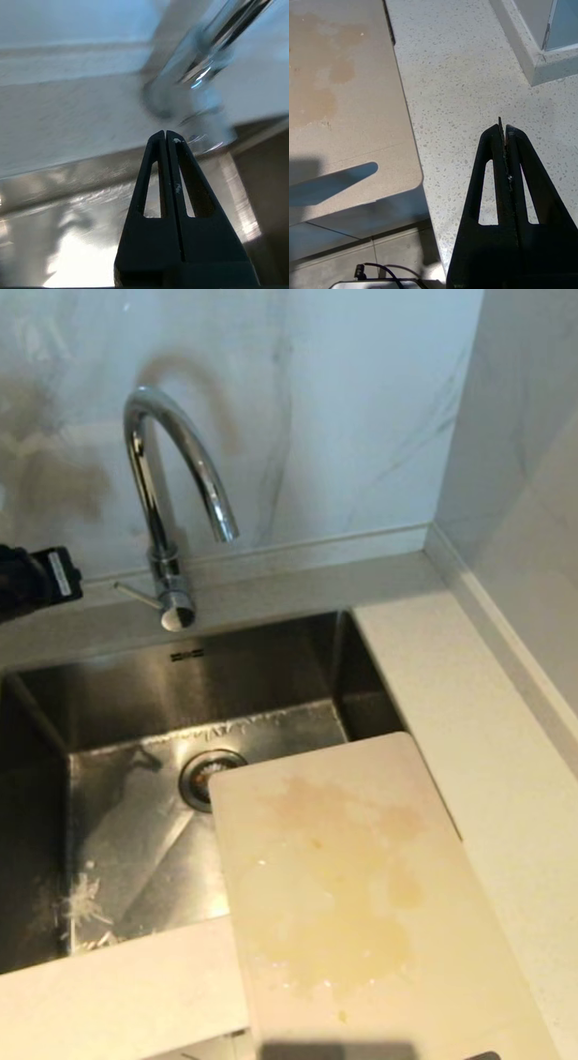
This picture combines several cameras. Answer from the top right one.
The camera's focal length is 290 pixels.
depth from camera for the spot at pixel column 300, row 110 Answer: 16 in
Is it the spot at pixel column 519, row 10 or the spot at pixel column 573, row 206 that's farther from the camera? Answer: the spot at pixel column 519, row 10
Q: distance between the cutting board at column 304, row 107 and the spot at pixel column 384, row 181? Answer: 6 in
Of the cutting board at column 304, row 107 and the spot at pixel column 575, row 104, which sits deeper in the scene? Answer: the cutting board at column 304, row 107
